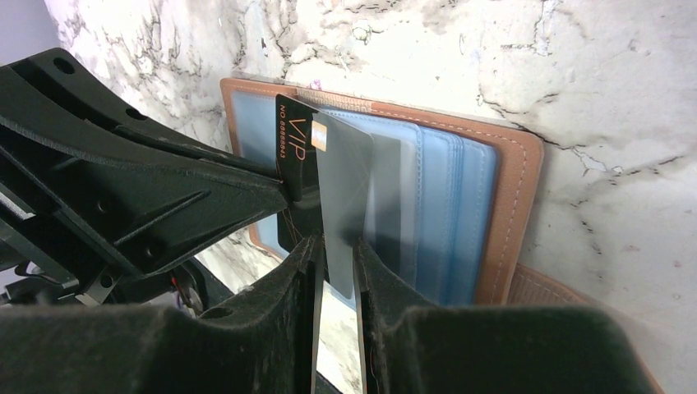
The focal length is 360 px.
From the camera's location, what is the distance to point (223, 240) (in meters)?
0.29

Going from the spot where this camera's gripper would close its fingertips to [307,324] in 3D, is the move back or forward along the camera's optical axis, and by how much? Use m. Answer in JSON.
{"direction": "back", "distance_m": 0.047}

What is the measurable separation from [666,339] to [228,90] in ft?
0.64

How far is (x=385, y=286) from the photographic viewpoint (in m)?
0.09

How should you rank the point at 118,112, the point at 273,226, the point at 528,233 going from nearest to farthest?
the point at 528,233, the point at 118,112, the point at 273,226

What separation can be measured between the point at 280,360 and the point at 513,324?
0.05 meters

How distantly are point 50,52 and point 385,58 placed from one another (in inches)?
5.73

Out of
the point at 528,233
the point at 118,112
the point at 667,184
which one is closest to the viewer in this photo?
the point at 667,184

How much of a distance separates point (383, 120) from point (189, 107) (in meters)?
0.18

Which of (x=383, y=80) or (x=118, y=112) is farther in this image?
(x=118, y=112)

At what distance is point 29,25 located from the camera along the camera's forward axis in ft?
1.61

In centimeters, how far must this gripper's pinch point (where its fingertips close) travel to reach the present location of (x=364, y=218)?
1.7

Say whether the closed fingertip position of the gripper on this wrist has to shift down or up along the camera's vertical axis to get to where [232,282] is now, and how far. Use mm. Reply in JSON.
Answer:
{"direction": "down", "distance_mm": 55}

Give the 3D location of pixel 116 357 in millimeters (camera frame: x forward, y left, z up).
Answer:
(31, 20, -14)

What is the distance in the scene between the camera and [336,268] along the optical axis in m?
0.17

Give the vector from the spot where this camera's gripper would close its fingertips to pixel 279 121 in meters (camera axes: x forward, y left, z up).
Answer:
(0.005, 0.025, 0.052)

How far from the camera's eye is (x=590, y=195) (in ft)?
0.29

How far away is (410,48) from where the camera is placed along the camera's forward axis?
110 millimetres

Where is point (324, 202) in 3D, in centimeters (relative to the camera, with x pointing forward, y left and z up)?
(15.4, 1.1, -0.1)

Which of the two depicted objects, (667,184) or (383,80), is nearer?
(667,184)

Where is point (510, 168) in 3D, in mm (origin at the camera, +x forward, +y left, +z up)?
(97, -43, 8)

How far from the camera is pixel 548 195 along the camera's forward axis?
0.10 metres

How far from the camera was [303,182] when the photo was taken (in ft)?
0.52

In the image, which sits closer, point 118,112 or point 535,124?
point 535,124

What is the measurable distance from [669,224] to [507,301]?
4.9cm

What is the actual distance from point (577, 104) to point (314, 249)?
0.287 feet

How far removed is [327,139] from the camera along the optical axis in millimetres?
139
